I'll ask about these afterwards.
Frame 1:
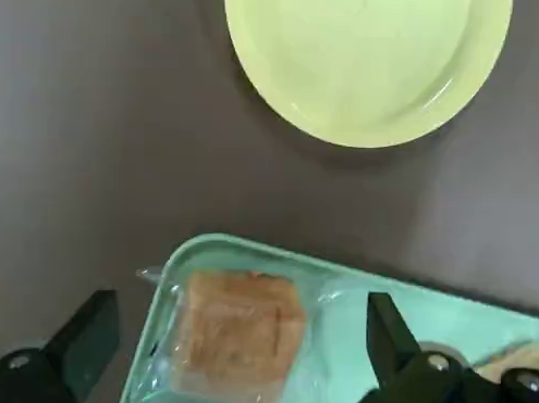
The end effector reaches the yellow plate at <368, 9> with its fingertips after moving 70 millimetres to the right, 132 millimetres up and 130 millimetres forward.
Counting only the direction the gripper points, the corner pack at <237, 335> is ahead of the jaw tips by 84 millimetres.
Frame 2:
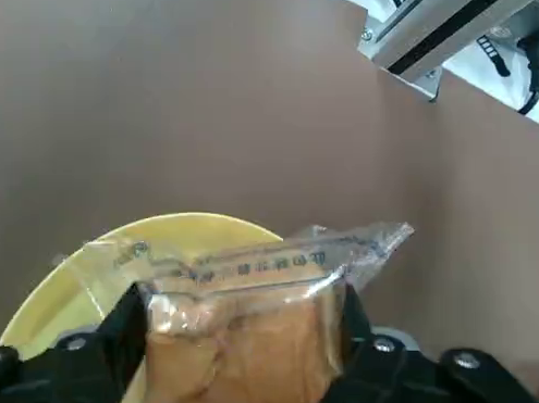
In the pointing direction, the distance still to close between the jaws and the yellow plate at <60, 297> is 46 millimetres.
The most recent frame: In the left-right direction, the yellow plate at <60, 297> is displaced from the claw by 94 millimetres to the left.
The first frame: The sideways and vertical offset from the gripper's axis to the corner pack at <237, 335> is 11 millimetres to the left and 63 millimetres down.
